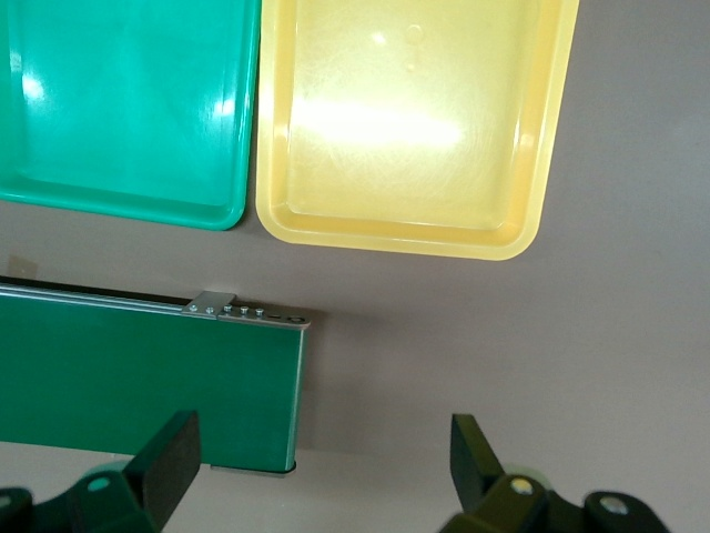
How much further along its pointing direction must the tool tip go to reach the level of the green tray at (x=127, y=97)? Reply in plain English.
The forward offset of the green tray at (x=127, y=97) from the gripper's fingertips along the gripper's pointing direction is 26.4 centimetres.
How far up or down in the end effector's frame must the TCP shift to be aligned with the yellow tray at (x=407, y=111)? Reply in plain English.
The up/down move of the end effector in its own frame that lines it up with the yellow tray at (x=407, y=111) is 17.8 centimetres up.
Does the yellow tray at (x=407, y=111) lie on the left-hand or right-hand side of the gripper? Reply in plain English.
To center on the yellow tray at (x=407, y=111), the arm must translate right.
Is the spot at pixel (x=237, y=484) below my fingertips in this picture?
Yes.
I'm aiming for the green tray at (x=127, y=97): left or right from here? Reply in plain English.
Horizontally, the green tray at (x=127, y=97) is offset from the gripper to the left.
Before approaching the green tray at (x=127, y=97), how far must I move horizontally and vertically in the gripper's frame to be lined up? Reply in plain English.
In the tool frame, pointing the fingers straight at the green tray at (x=127, y=97) calls for a shift of 20.5 centimetres left and 19.3 centimetres up.
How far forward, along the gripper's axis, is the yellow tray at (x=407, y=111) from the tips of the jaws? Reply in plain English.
The forward distance from the fingertips along the approach axis to the yellow tray at (x=407, y=111) is 26.0 centimetres.
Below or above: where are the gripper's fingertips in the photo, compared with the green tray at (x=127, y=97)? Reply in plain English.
In the photo, the gripper's fingertips are below the green tray at (x=127, y=97).
